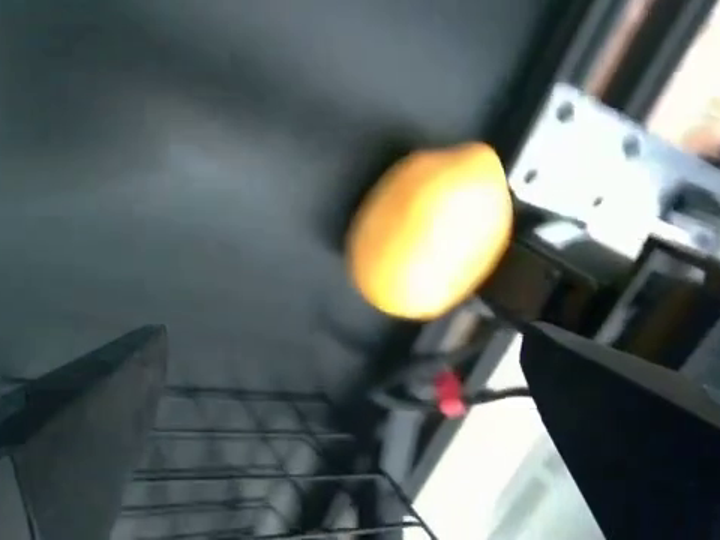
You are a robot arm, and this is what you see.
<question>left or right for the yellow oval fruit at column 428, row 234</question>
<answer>right</answer>
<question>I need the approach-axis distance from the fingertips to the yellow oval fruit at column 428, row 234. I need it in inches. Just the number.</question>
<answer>3.4</answer>
